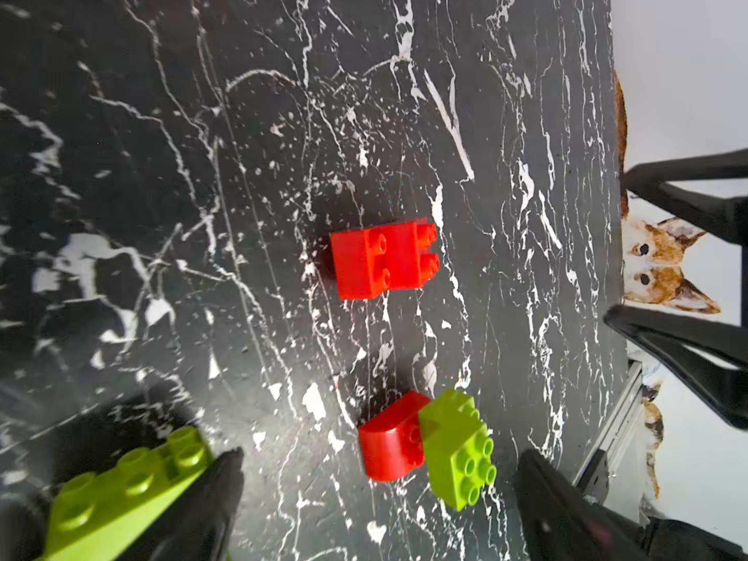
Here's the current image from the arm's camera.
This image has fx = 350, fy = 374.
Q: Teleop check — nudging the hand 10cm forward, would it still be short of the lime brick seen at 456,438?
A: Nope.
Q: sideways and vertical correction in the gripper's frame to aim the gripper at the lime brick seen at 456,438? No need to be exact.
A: Right: 4cm; down: 6cm.
